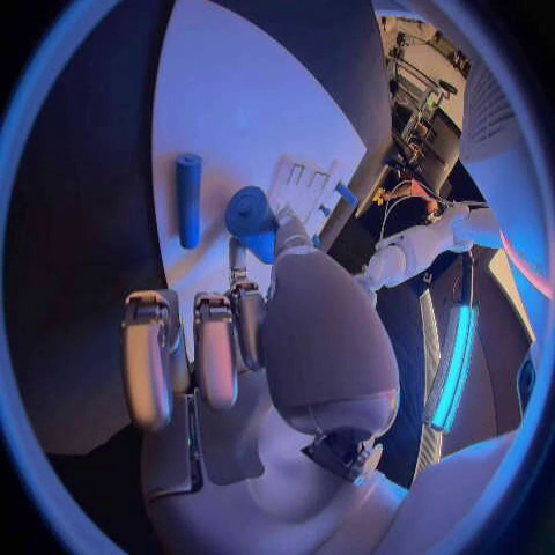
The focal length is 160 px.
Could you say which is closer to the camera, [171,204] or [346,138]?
[171,204]

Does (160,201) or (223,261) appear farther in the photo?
(223,261)

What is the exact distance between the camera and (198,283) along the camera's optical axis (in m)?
0.15

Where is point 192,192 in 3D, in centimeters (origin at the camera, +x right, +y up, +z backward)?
(-4.4, 3.7, -7.3)

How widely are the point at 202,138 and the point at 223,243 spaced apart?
0.08m

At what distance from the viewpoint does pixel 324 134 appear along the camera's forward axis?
14.5 cm

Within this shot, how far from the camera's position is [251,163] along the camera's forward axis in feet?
0.36

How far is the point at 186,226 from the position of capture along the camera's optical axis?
84mm

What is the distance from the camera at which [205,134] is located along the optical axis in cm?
7.0

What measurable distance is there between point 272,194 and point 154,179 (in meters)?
0.11

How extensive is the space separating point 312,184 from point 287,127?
70 millimetres

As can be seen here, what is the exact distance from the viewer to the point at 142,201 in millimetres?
68

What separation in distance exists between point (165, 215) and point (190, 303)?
0.10 m

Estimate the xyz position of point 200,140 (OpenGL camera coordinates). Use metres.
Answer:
(-0.042, 0.063, -0.071)

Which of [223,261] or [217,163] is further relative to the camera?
[223,261]

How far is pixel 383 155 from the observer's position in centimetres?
42.1

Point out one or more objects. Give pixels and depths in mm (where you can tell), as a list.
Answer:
- blue cylinder [187,200]: 75 mm
- board [231,104]

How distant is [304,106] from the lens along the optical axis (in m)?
0.10
